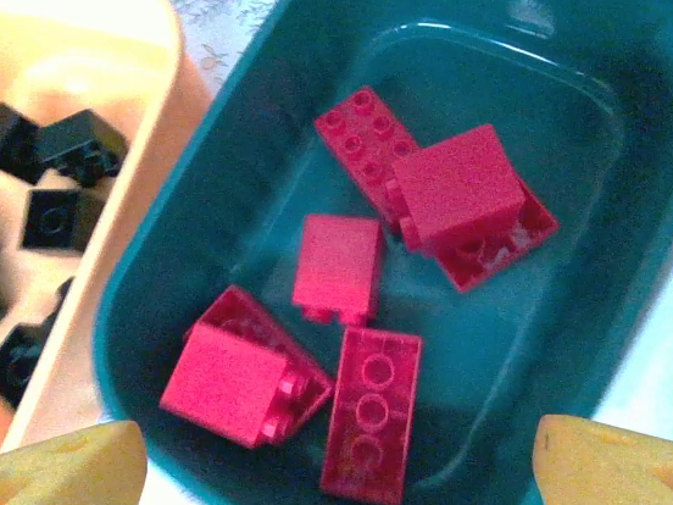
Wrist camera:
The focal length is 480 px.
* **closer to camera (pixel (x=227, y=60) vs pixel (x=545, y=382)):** pixel (x=545, y=382)
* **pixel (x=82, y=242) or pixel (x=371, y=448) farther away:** pixel (x=82, y=242)
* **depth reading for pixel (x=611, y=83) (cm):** 21.5
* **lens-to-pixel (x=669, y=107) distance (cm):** 18.1
